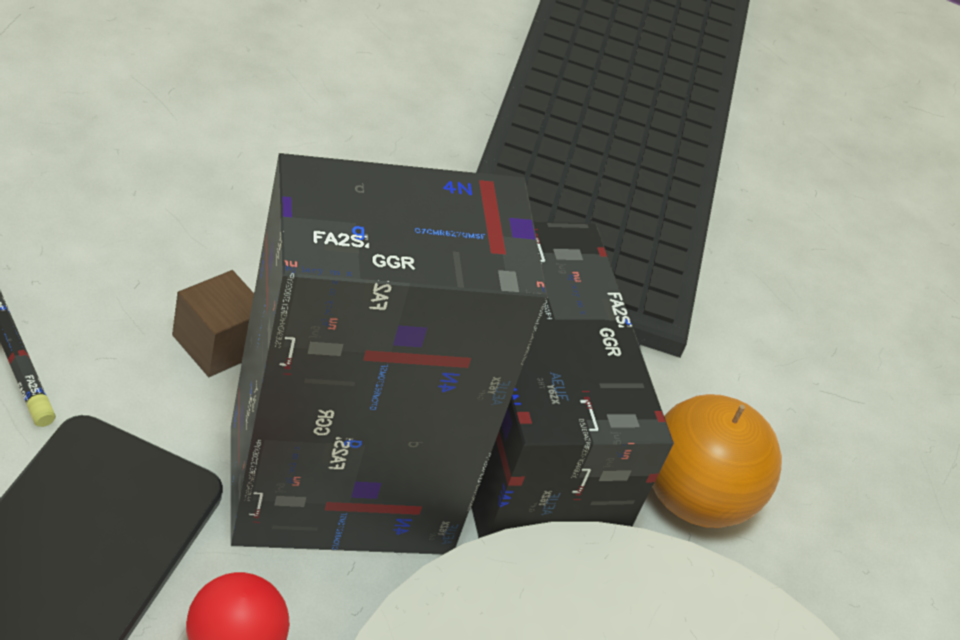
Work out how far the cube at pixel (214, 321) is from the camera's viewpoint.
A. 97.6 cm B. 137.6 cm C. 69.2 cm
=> C. 69.2 cm
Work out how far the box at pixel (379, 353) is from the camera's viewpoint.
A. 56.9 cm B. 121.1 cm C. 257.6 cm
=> A. 56.9 cm
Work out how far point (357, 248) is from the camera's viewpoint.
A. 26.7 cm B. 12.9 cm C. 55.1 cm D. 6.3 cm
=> C. 55.1 cm
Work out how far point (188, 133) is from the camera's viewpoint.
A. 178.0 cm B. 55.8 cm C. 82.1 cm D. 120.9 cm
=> C. 82.1 cm
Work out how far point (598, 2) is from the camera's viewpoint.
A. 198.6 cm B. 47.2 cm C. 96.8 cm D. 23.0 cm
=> C. 96.8 cm
